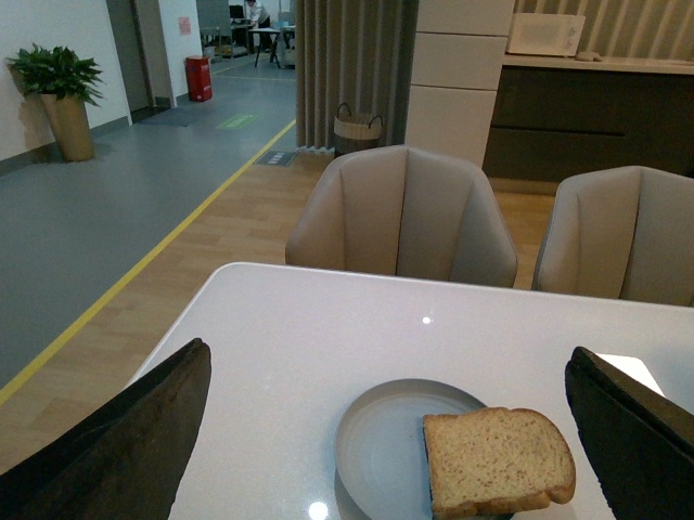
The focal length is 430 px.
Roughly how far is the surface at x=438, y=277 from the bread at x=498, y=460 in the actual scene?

54.9 cm.

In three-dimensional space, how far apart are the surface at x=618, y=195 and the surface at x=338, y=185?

58.0 cm.

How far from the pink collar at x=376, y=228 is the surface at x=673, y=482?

I can't find the pink collar in this picture.

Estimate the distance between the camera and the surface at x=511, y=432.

44.8 cm.

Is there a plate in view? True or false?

True.

